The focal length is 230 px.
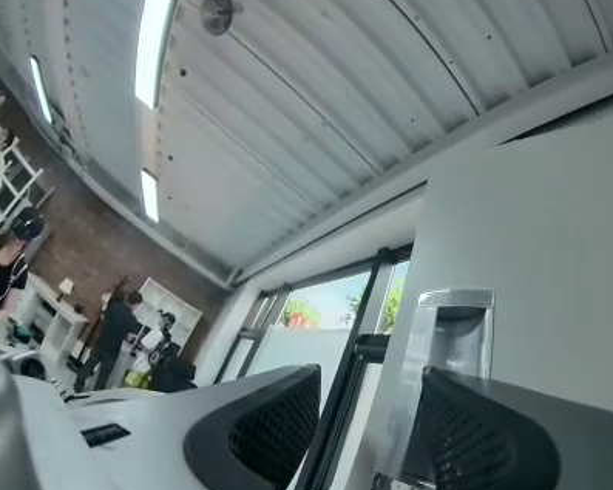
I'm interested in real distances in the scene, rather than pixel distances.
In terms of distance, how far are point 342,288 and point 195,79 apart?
1985mm

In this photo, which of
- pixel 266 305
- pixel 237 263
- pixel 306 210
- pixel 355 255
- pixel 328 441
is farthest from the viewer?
pixel 237 263

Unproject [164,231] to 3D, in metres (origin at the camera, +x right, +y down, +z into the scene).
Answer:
(-2.526, -0.244, 4.054)

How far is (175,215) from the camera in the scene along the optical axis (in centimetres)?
377.5

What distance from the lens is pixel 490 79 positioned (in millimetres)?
724

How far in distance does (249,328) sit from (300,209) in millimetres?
2032

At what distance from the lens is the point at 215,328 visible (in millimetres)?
3890

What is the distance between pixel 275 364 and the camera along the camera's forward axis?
2067 mm

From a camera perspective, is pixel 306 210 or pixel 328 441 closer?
pixel 328 441

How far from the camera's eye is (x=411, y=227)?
1.296m

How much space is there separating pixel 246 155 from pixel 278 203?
0.539 m

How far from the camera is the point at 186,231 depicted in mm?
4087

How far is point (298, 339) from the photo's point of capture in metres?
2.004

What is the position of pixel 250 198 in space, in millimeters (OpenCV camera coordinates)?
(-573, -468, 2422)

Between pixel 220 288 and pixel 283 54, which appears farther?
pixel 220 288

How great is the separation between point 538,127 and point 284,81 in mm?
1365

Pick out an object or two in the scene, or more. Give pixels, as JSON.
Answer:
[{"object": "handle", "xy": [460, 340]}]

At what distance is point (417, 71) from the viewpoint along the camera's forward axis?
0.891 meters
